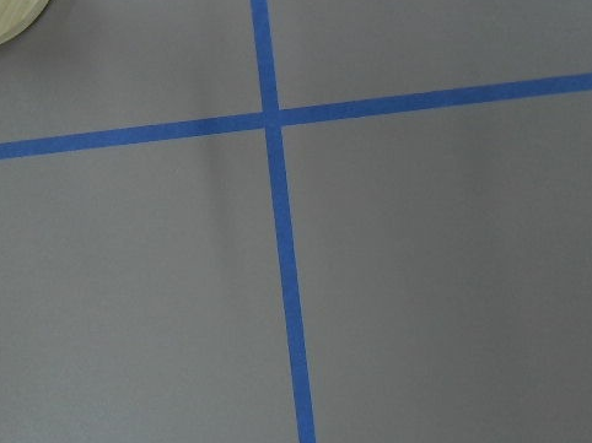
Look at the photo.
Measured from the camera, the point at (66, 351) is 34.3cm away.
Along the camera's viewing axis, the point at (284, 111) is 34.1cm out.
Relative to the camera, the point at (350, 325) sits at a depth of 33.7cm.
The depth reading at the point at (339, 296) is 33.7cm.
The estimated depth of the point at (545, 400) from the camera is 33.1cm.
